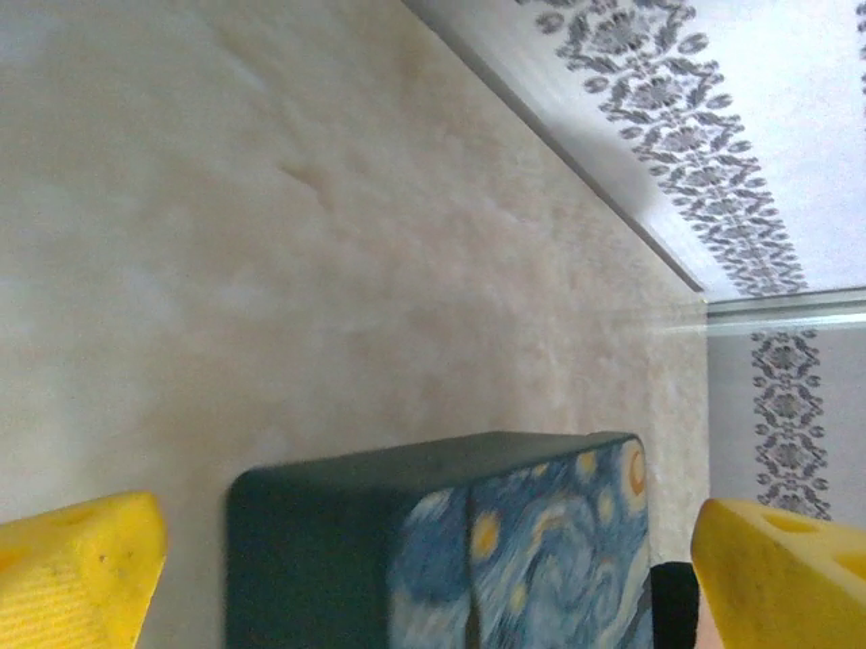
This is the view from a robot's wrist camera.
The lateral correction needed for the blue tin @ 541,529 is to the right.
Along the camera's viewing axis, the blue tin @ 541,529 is 6.8 inches out.
